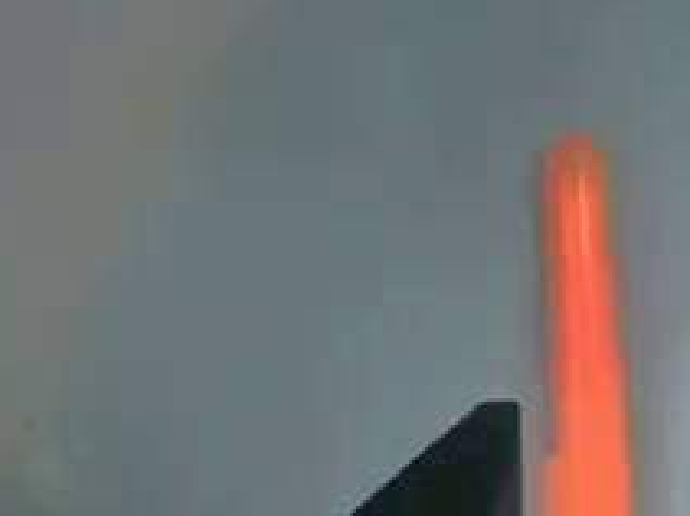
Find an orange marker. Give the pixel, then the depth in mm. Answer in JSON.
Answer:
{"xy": [583, 416], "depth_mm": 171}

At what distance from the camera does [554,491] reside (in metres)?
0.173

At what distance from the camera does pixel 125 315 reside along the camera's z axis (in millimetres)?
189

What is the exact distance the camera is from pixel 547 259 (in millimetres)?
175

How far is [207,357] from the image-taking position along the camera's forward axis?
0.187m

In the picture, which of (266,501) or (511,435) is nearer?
(511,435)

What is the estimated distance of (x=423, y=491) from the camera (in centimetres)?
8.2

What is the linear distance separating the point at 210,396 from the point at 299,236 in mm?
31

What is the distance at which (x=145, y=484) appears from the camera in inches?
7.41

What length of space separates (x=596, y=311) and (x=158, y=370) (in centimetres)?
7.5

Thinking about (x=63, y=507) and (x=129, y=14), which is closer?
(x=129, y=14)

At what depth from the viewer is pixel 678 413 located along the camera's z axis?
0.571 ft

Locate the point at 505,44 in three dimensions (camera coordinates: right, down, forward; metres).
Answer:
(0.028, -0.036, 0.179)

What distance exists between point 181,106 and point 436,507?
4.67 inches

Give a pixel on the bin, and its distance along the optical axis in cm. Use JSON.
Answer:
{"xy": [217, 171], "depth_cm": 18.6}

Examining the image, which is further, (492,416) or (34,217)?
(34,217)

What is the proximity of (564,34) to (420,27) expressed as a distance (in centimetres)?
2.4

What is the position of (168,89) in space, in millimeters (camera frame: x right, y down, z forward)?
(-27, -27, 180)

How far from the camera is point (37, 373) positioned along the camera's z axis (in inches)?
7.40
